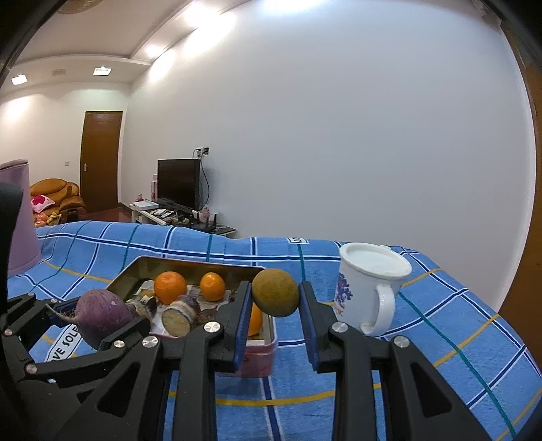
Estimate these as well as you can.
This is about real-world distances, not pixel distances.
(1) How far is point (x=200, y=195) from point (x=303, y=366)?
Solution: About 1789mm
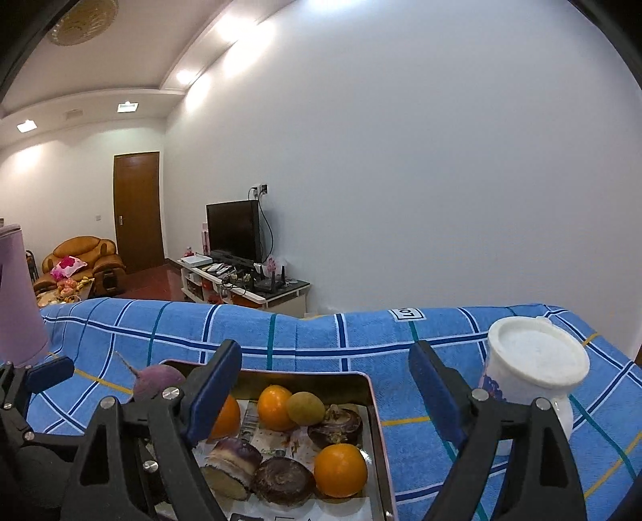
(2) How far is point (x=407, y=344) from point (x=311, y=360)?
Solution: About 111mm
